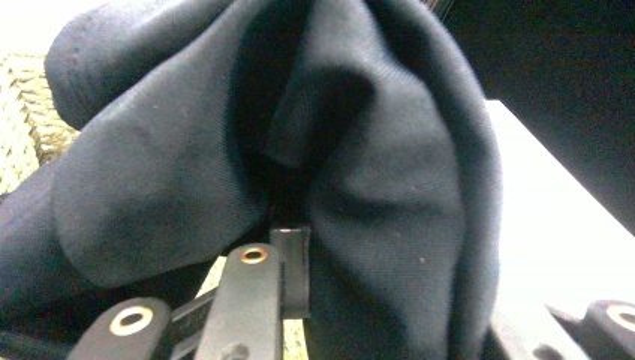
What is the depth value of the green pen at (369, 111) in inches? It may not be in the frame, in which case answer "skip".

skip

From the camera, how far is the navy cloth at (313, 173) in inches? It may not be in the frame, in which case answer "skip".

3.2

